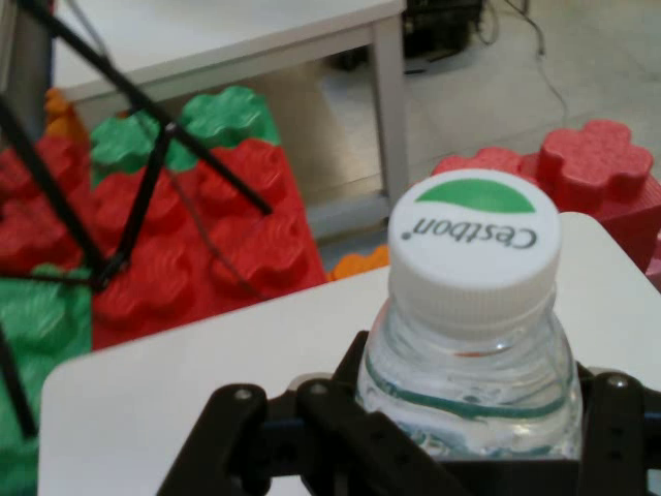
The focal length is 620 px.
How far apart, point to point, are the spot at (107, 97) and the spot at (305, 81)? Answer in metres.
1.001 metres
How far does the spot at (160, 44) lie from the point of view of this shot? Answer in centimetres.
108.6 centimetres
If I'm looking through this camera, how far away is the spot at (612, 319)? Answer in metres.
0.587 metres
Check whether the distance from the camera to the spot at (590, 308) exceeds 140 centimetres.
no
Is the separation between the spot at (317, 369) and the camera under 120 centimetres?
yes
